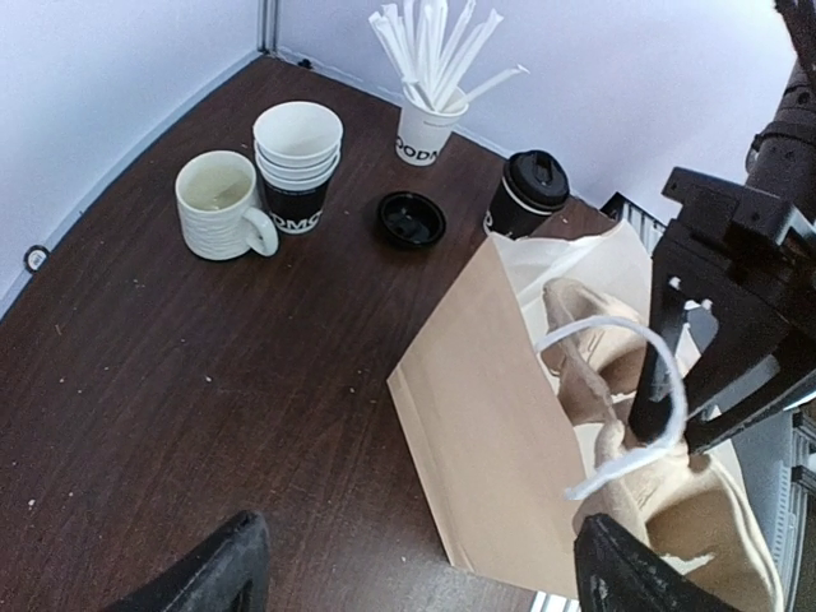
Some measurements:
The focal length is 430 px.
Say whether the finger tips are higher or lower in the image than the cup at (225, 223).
The finger tips are lower in the image.
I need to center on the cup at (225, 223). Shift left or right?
Left, judging by the image.
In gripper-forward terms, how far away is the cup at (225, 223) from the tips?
34.6cm more.
